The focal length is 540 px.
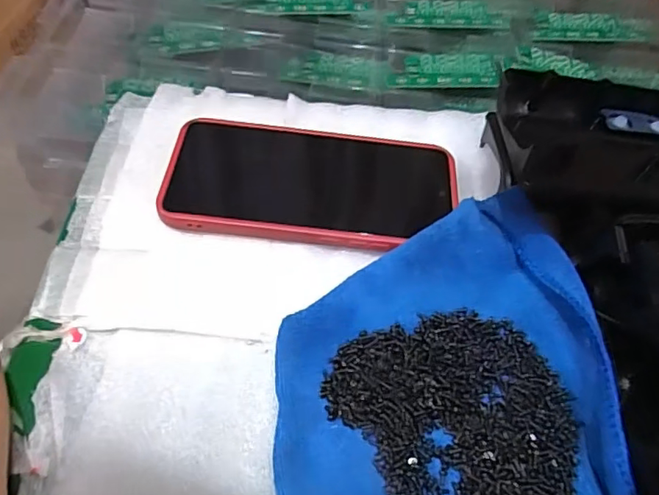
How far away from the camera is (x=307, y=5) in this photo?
603 mm

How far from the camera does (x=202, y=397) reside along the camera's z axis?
0.248 meters

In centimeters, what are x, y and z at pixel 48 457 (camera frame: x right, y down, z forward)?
(-11.9, 8.9, 23.4)

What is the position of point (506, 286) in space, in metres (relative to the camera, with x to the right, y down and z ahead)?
(0.092, 0.020, 0.279)

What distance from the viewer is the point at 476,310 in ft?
0.903

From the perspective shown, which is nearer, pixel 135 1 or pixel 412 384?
pixel 412 384

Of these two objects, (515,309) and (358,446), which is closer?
(358,446)

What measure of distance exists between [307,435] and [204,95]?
8.97 inches

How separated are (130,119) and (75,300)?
0.423 feet

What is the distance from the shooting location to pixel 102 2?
0.592m

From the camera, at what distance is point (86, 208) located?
1.019 ft

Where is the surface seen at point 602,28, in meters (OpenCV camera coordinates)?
(0.315, -0.252, 0.617)

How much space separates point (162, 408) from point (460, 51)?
1.603 ft

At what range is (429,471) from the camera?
0.765 feet

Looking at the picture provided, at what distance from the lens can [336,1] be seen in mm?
612

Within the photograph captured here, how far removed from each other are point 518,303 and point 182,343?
16.8 cm

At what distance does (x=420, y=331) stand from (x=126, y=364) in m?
0.139

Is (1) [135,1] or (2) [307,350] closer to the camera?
(2) [307,350]

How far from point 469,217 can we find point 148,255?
17.1cm

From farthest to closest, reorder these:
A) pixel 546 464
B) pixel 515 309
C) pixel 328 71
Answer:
1. pixel 328 71
2. pixel 515 309
3. pixel 546 464

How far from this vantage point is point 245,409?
0.813 feet

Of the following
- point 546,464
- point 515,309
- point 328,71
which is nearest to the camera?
point 546,464

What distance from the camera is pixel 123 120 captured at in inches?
13.62
